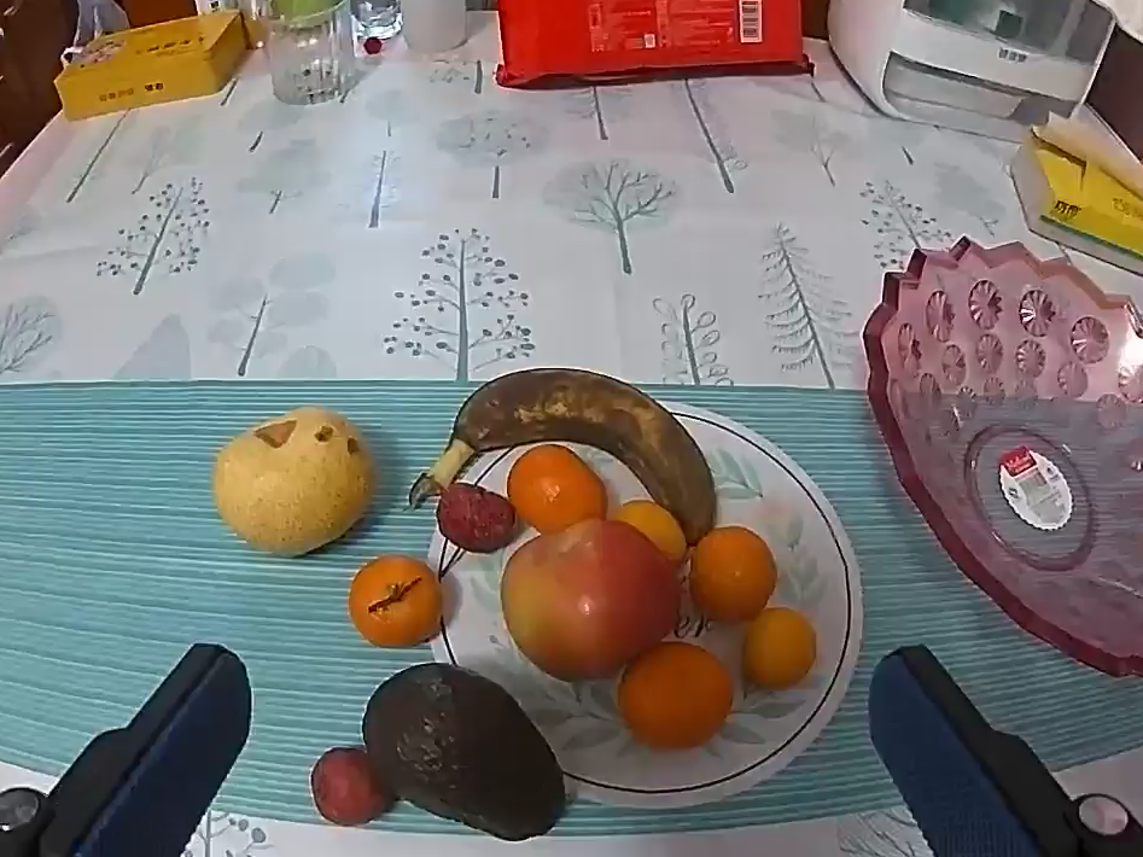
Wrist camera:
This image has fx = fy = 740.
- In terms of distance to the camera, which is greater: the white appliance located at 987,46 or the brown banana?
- the white appliance
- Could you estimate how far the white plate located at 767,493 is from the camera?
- 36.3 centimetres
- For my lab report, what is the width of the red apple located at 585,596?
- 6.6 centimetres
